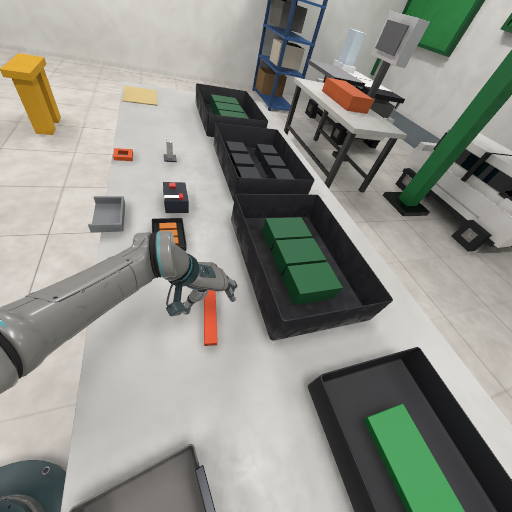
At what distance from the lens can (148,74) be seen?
4.57m

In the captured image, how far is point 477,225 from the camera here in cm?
273.0

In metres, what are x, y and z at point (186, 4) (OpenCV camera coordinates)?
(-1.179, -4.266, 4.129)

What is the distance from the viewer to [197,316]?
71.4cm

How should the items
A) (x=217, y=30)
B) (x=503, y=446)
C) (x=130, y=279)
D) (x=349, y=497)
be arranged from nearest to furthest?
1. (x=130, y=279)
2. (x=349, y=497)
3. (x=503, y=446)
4. (x=217, y=30)

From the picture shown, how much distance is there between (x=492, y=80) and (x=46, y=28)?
6.13 metres

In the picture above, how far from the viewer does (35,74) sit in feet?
7.49

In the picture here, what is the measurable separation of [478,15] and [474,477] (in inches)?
248.54

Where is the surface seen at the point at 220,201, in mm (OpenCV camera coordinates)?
(-160, -246, 1098)

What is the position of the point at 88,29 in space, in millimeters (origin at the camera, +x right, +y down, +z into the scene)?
(-2775, -3752, 4033)

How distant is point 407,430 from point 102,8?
618.9 cm

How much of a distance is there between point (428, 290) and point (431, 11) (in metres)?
5.56

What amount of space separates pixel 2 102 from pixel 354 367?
174.46 inches

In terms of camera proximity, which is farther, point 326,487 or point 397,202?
point 397,202

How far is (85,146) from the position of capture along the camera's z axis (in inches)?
103.15

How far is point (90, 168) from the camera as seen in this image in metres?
2.39

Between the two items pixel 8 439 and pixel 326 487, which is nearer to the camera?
pixel 326 487

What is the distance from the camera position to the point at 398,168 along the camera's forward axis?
411.3 cm

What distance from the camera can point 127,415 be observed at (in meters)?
0.53

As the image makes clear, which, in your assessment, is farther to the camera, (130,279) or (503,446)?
(503,446)

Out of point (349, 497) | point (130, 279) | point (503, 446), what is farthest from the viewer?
point (503, 446)

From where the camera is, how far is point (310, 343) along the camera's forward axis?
2.407ft

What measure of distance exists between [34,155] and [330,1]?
5720 millimetres
